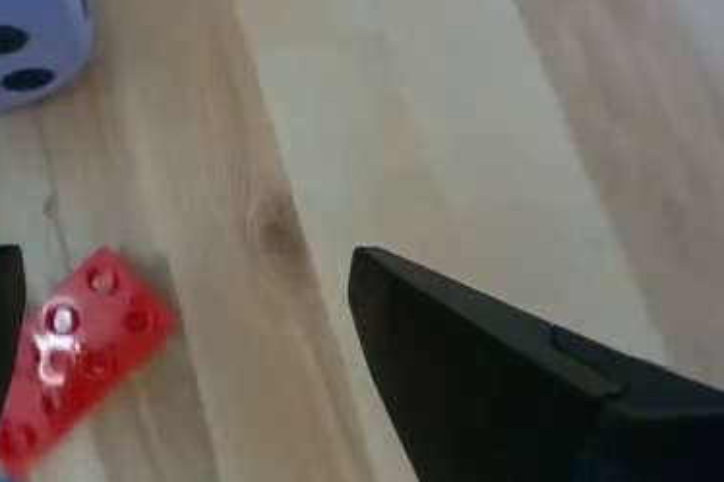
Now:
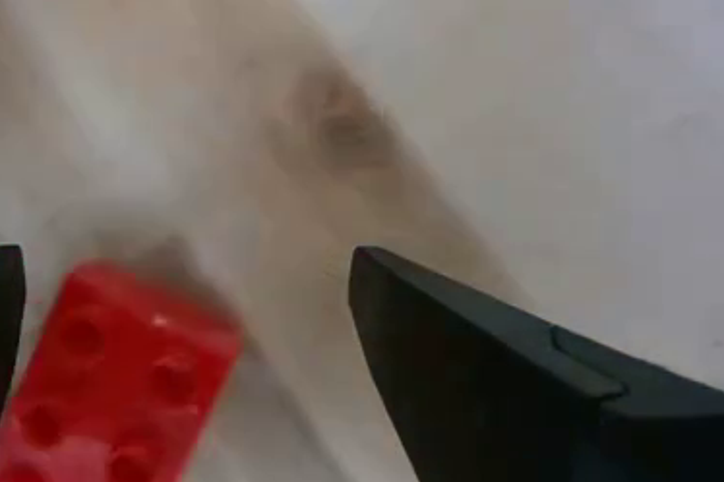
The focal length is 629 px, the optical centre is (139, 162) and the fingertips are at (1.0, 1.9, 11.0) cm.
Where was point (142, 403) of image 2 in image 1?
[114, 329]
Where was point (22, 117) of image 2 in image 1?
[105, 159]
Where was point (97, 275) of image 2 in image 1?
[116, 256]
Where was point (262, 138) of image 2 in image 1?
[233, 221]
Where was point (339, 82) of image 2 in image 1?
[286, 206]
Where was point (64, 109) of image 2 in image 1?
[132, 166]
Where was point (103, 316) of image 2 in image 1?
[110, 276]
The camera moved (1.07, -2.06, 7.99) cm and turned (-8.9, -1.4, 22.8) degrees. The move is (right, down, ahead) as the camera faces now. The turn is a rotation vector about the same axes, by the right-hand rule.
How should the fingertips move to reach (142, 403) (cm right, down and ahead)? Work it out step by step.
Same point in image 1: (114, 329)
Lens distortion: small
Corrected for the turn = (114, 329) rotated by (8.9, 1.4, -22.8) degrees = (175, 224)
Disparity in y = 224 - 403 = -179 px
Pixels from centre = 224 - 162 = 62 px
Depth = (focal length * move down - pixels from centre * move ahead) / disparity = (629 * (-2.06) - 62 * 7.99) / (-179) = (-1295.74 - 495.38) / (-179) = -1791.12 / (-179) = 10.0 cm
Right of the camera = (x - centre x) * depth / focal length = (142 - 139) * 10.0 / 629 = 0.0 cm
Down from the camera = (y - centre y) * depth / focal length = (403 - 162) * 10.0 / 629 = 3.8 cm
Offset = (right, down, depth) - fingertips = (0.0, 3.8, 10.0) - (1.0, 1.9, 11.0) = (-1.0, 1.9, -1.0) cm
Between the fingers? maybe
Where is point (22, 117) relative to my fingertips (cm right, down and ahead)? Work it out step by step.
Same point in image 1: (105, 159)
Lens distortion: small
Corrected for the turn = (105, 159) rotated by (8.9, 1.4, -22.8) degrees = (102, 74)
Disparity in x = 102 - 22 = 80 px
Pixels from centre = 102 - 139 = -37 px
Depth = (focal length * move right - pixels from centre * move ahead) / disparity = (629 * 1.07 - (-37) * 7.99) / 80 = (673.03 - (-295.63)) / 80 = 968.66 / 80 = 12.1 cm
Right of the camera = (x - centre x) * depth / focal length = (22 - 139) * 12.1 / 629 = -2.3 cm
Down from the camera = (y - centre y) * depth / focal length = (117 - 162) * 12.1 / 629 = -0.9 cm
Offset = (right, down, depth) - fingertips = (-2.3, -0.9, 12.1) - (1.0, 1.9, 11.0) = (-3.3, -2.8, 1.1) cm
Between the fingers? no
